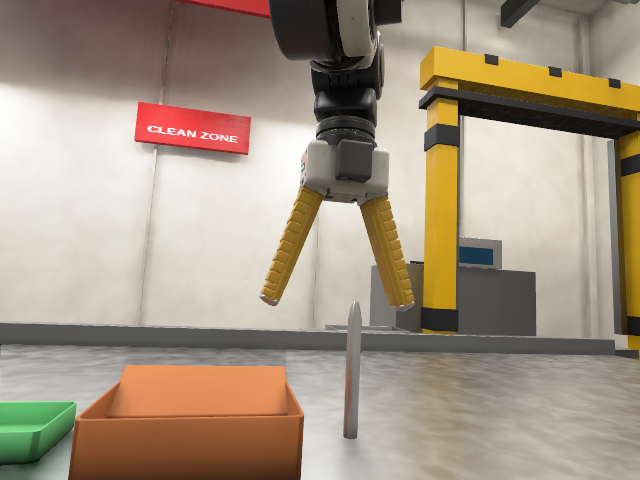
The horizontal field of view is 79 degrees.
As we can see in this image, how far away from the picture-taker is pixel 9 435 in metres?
0.410

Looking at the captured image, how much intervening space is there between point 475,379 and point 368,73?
32.28 inches

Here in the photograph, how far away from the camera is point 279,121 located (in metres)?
3.667

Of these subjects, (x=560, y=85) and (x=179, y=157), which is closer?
(x=560, y=85)

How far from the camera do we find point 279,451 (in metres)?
0.395

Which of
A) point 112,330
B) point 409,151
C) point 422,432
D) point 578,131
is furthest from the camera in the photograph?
point 409,151

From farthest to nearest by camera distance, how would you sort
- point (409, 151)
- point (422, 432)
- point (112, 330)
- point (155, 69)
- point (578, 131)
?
point (409, 151) → point (155, 69) → point (578, 131) → point (112, 330) → point (422, 432)

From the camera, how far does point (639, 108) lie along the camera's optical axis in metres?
2.542

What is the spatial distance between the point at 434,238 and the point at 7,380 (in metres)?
1.911

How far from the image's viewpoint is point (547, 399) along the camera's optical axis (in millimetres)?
794

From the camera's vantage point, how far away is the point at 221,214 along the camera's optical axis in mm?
3462

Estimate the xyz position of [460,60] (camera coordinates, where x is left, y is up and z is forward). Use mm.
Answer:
(-828, 1057, 2288)

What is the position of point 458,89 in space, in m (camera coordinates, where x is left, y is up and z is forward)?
(-0.851, 0.925, 2.386)

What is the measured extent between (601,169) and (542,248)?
1.151 metres

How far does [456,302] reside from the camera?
2254mm

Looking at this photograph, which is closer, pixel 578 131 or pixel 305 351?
pixel 305 351

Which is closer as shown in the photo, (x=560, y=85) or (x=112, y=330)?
(x=112, y=330)

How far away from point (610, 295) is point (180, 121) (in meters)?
4.603

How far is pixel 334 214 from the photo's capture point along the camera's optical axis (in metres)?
3.685

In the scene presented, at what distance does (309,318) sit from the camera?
3530 mm

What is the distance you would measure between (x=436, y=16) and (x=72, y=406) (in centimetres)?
476.1

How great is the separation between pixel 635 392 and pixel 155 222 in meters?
3.285

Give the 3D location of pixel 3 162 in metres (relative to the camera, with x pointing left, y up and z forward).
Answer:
(2.558, 0.626, 3.139)
